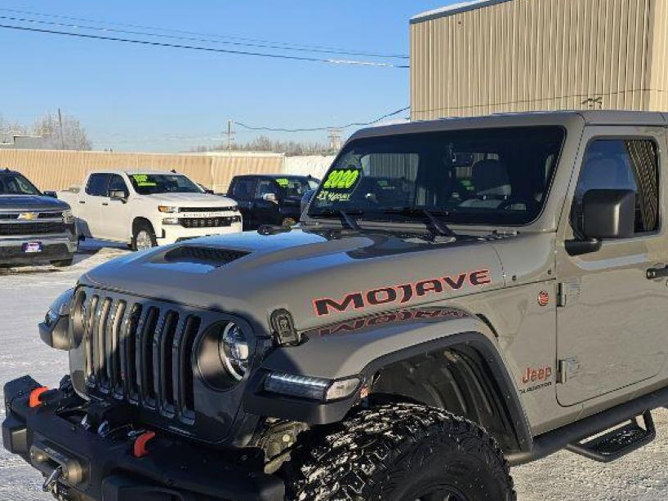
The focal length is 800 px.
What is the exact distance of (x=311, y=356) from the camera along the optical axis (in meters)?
2.50

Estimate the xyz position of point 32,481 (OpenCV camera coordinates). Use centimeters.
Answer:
(-168, 129, 450)

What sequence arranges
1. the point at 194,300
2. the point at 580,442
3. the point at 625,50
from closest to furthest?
the point at 194,300 → the point at 580,442 → the point at 625,50

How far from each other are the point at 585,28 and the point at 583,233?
17.3 m

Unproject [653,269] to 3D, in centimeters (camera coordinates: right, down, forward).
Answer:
(155, 9, 378)

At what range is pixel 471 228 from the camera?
3554 mm

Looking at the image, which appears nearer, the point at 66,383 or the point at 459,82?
the point at 66,383

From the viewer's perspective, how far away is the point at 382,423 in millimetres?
2550

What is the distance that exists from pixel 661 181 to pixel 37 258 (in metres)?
11.8

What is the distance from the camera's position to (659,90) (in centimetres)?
1802

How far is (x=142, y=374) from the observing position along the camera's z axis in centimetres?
293

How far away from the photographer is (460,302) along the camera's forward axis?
2983 mm

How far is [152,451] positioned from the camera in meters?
2.66

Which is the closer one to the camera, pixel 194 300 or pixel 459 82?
pixel 194 300

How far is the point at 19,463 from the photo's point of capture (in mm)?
4763

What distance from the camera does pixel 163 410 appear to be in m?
2.84

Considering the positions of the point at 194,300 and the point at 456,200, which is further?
the point at 456,200

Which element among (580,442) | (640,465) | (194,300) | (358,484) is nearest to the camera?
(358,484)

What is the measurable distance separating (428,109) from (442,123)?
20.1 m

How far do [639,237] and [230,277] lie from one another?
2.03m

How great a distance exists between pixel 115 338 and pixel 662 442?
11.4 feet

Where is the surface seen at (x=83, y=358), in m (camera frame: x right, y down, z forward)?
(-1.02, 0.45, 3.33)

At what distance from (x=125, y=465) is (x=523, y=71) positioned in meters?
19.9
